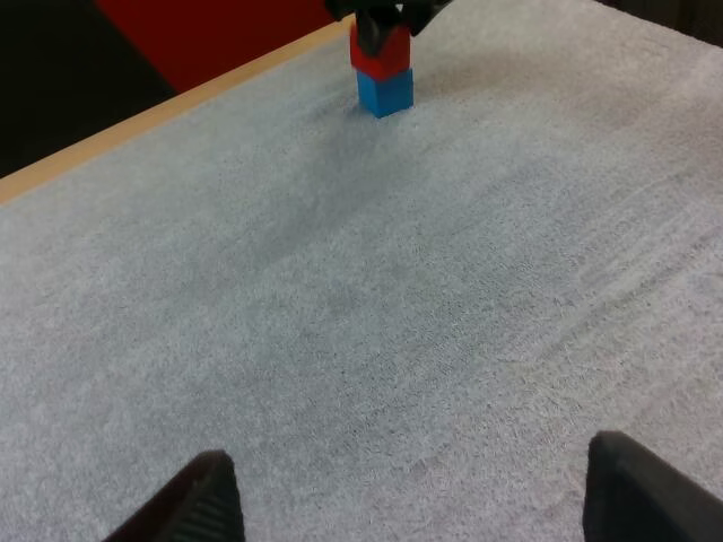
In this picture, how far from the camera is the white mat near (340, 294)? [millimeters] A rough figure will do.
507 millimeters
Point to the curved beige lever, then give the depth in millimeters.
no curved beige lever visible
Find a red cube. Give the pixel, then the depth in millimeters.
(381, 51), 609 millimeters
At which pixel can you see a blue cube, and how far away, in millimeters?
(384, 92), 640 millimeters
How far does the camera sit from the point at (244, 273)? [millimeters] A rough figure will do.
532 millimeters
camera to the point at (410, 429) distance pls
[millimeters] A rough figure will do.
424 millimeters
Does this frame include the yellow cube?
no
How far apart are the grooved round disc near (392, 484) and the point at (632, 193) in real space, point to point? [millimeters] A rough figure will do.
not in frame
